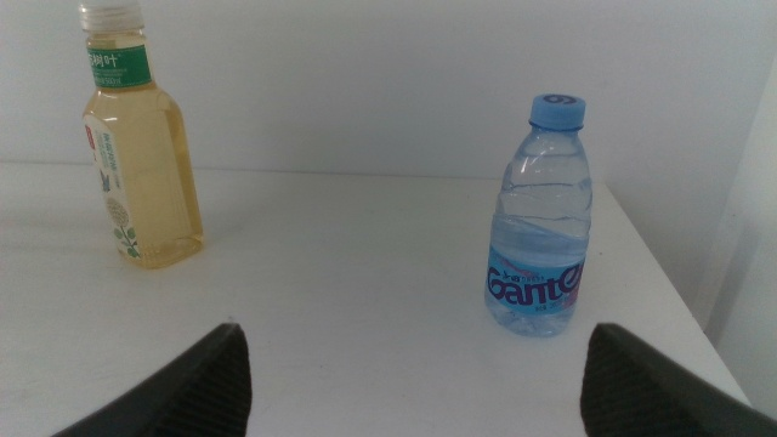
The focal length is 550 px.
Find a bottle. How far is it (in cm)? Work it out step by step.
Location: (540, 223)
Edge pixels: (529, 335), (554, 95)
Size in pixels = sqrt((554 - 529)^2 + (335 - 95)^2) = 241 px
Real size: about 16.3 cm
Depth = focal length * real size / size in pixels = 550 * 16.3 / 241 = 37.2 cm
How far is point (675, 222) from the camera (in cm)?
65.4
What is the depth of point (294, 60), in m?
0.583
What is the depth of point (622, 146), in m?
0.612
